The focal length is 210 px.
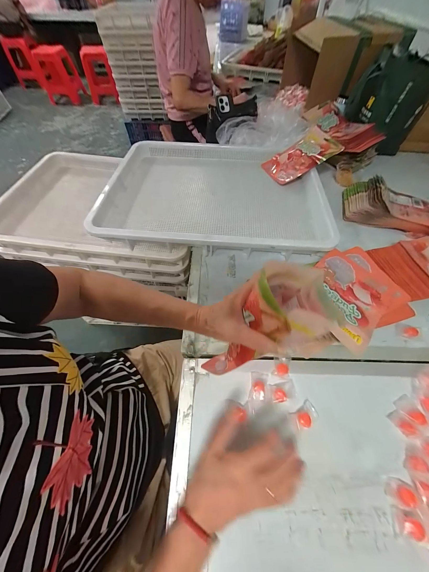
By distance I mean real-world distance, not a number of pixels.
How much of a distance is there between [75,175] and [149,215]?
1.369ft

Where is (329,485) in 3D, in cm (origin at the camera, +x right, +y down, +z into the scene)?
(17.1, 29.7, 30.6)

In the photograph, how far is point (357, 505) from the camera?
297mm

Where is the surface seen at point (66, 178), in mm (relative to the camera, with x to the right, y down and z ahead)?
(-602, -435, 833)

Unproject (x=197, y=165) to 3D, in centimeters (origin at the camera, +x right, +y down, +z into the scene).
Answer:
(-6.4, -44.7, 76.3)

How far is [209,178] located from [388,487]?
0.918 meters

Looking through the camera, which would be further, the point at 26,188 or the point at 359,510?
the point at 26,188

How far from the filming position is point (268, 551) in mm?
277

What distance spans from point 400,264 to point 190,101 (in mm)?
1077

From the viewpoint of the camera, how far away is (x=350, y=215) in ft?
1.962

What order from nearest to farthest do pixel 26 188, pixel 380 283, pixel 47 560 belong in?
pixel 47 560 < pixel 380 283 < pixel 26 188

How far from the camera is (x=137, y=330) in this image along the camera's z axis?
46.85 inches

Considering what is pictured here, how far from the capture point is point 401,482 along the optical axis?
309 millimetres

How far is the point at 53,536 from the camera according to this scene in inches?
6.76

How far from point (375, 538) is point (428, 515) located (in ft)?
0.288

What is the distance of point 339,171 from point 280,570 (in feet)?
3.292

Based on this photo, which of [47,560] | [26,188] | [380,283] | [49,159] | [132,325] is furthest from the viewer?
[132,325]

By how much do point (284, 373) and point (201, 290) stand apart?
0.798 ft

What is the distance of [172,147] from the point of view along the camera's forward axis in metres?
0.767

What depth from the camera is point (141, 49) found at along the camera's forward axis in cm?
126.3

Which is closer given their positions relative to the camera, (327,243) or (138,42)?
(327,243)

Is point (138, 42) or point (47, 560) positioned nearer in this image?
point (47, 560)

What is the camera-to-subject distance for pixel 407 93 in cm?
68.8
